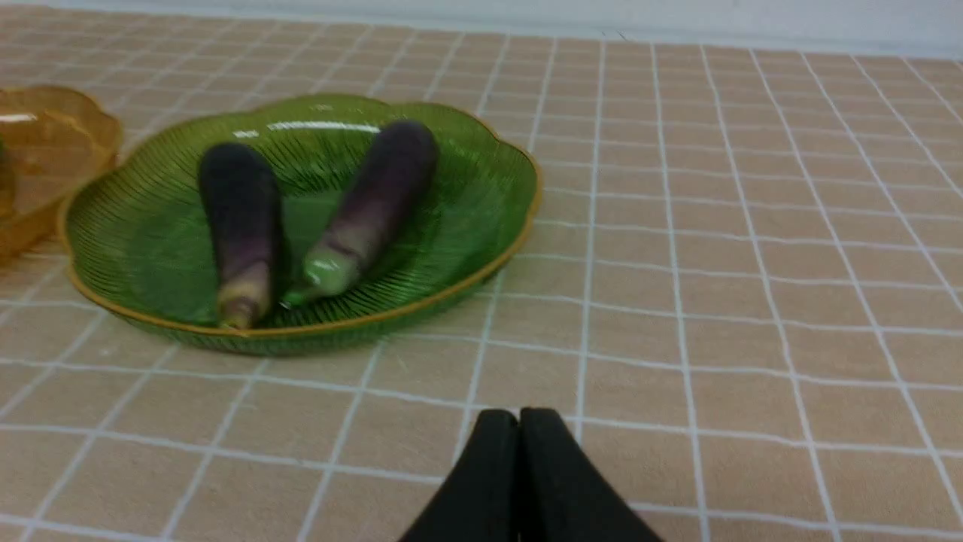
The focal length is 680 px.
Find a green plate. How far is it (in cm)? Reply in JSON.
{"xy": [132, 217], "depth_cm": 39.0}
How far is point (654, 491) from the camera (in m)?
0.265
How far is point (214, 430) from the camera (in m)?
0.283
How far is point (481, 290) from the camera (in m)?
0.362
